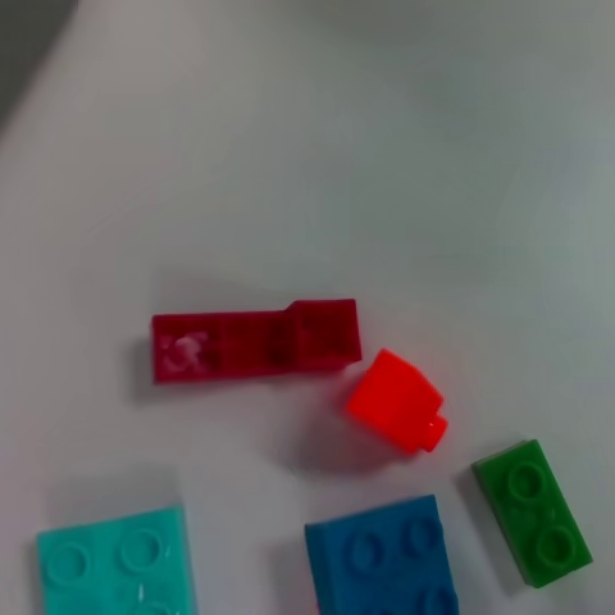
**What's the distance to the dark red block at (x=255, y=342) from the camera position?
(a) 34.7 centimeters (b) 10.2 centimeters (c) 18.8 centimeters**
c

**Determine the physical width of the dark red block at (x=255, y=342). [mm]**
16 millimeters

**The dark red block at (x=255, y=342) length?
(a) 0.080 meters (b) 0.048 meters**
b

